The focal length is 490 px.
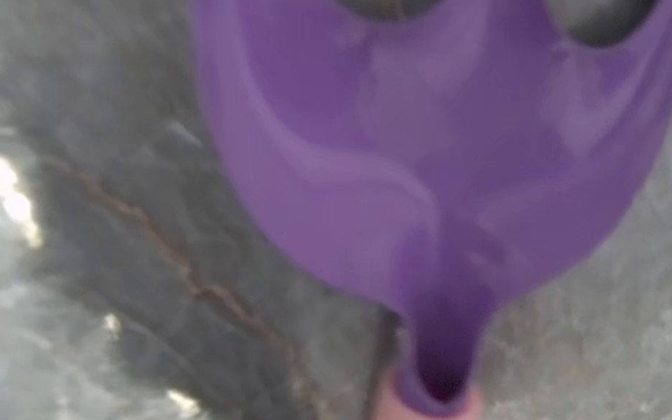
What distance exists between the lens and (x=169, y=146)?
2.60 inches

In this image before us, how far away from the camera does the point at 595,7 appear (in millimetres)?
70

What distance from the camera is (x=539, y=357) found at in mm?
102

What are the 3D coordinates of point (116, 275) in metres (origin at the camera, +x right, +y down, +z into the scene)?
(-0.030, 0.009, 0.072)

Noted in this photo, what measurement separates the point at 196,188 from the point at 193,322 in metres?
0.022

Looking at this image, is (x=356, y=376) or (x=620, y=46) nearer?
(x=620, y=46)

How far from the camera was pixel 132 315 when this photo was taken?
0.076 m

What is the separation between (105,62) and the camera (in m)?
0.060

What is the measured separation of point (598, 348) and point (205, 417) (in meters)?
0.086

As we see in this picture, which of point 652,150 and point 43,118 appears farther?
point 652,150

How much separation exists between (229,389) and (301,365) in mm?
13

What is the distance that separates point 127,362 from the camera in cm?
7.9

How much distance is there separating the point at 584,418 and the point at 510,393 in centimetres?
3.0

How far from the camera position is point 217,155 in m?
0.068

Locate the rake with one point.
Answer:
(429, 124)

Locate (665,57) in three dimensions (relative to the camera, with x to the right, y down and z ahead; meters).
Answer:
(0.053, -0.023, 0.075)

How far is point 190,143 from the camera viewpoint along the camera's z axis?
6.7 centimetres

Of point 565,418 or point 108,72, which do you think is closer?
point 108,72
